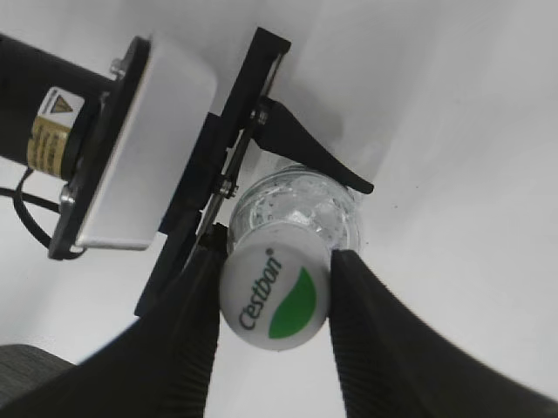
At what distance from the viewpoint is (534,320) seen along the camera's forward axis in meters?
0.272

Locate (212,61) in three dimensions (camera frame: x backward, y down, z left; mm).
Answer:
(-275, -84, 44)

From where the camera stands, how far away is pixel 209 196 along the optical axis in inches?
7.59

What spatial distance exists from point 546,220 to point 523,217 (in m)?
0.013

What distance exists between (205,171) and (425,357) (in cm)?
13.2

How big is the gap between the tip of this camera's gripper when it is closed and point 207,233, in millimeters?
108

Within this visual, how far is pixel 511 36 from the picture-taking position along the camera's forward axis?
240 mm

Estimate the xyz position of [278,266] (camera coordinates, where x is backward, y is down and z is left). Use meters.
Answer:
(-0.109, 0.019, 0.001)

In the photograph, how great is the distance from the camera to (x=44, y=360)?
34.5 cm

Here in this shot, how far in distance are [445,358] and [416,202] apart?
210 millimetres

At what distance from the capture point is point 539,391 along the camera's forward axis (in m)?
0.281

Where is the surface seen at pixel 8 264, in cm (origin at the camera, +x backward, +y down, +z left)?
(-33.7, 5.6, 21.3)

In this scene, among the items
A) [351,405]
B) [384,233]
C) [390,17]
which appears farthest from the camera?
[384,233]

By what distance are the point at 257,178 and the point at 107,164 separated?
161 mm

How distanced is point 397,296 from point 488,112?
12.9cm

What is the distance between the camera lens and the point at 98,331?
33.5cm

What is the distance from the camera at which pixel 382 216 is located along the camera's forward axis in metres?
0.277

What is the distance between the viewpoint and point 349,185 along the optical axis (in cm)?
21.7

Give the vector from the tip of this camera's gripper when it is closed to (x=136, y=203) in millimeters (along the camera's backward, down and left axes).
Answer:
(-11, -22, 43)

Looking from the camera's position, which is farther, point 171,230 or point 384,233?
point 384,233

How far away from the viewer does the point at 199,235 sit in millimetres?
219

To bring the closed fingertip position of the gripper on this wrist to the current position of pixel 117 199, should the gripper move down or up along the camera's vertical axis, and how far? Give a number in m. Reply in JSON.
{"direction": "up", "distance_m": 0.023}

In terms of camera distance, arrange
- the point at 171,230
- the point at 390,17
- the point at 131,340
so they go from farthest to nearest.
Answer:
the point at 390,17 > the point at 171,230 > the point at 131,340

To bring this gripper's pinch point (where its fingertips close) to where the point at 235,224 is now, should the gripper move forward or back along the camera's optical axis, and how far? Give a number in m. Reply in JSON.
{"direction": "forward", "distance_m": 0.055}

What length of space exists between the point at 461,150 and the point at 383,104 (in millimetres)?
54

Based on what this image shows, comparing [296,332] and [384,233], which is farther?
[384,233]

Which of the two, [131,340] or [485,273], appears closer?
[131,340]
